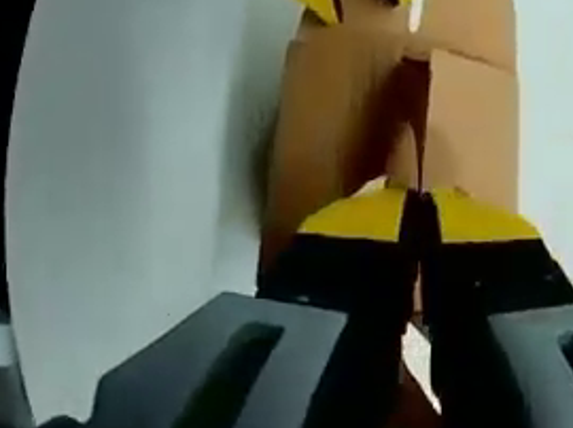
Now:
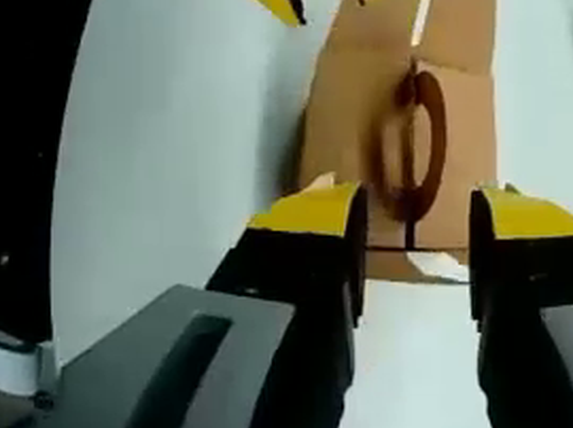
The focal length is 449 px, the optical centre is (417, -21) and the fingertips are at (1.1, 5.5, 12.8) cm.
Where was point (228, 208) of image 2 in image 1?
[190, 192]
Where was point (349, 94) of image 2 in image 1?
[337, 76]
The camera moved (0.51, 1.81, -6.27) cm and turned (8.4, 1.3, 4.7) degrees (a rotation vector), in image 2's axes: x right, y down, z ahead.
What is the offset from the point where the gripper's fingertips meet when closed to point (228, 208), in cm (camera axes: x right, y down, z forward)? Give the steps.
Same point in image 1: (190, 192)
Lens distortion: too large to triangulate
Estimated depth ≈ 23.1 cm
Right of the camera ≈ -11.6 cm
Down from the camera ≈ 14.1 cm
From the fingertips = (right, down, depth) − fingertips = (-11.6, 14.1, 23.1) − (1.1, 5.5, 12.8) = (-12.7, 8.6, 10.3) cm
If I closed now, would that point be between the fingertips? no
